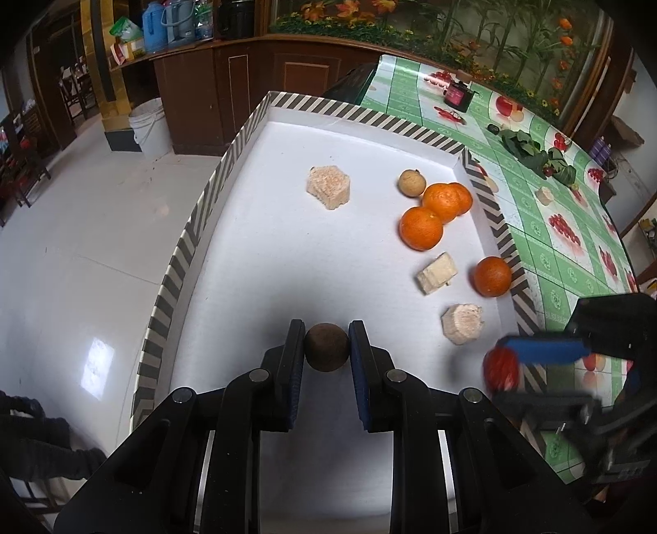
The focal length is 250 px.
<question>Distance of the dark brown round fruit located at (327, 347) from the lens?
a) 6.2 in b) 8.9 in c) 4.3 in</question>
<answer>c</answer>
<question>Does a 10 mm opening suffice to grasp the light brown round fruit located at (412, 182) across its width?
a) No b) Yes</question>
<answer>a</answer>
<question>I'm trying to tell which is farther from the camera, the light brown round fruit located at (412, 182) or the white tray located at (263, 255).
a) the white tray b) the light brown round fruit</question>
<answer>b</answer>
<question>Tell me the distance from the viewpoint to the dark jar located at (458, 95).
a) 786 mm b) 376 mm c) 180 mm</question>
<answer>b</answer>
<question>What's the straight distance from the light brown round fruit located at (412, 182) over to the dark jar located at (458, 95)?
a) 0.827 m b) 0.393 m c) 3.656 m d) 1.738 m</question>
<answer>b</answer>
